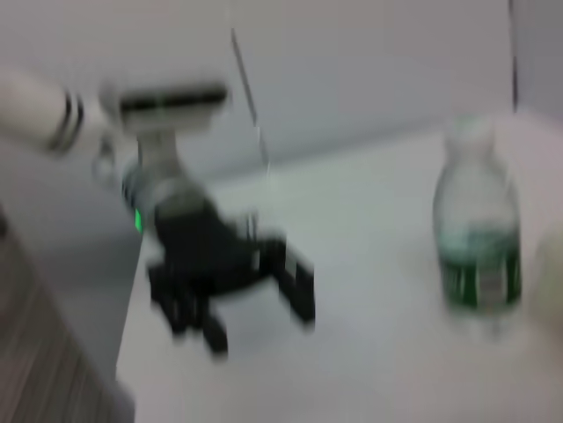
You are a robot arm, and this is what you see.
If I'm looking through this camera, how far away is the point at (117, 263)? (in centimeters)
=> 88.3 centimeters
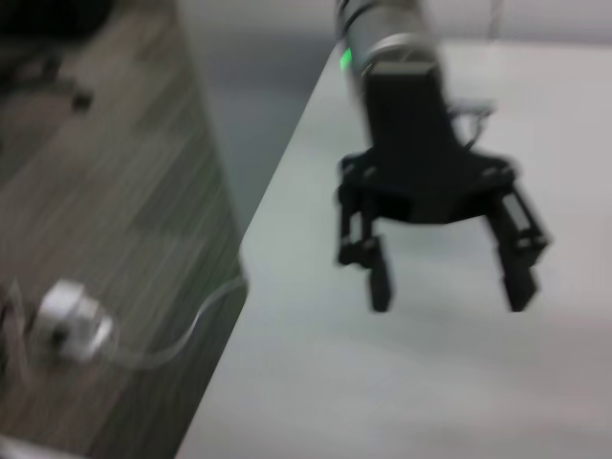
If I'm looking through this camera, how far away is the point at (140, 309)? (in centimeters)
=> 139.0 centimeters
